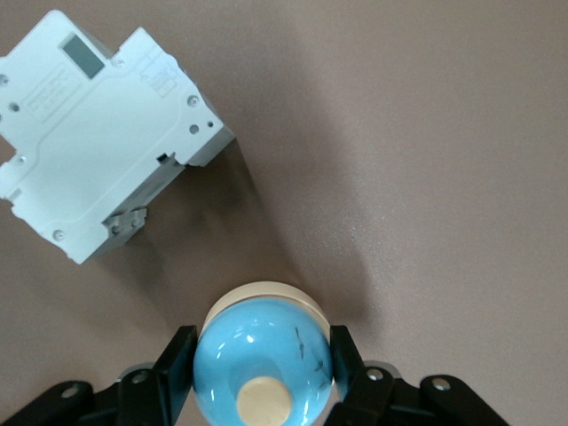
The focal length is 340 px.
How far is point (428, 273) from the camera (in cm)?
16.0
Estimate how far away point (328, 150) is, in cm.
15.3
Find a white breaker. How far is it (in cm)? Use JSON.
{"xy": [103, 128], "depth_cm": 11.6}
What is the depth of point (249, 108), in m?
0.15
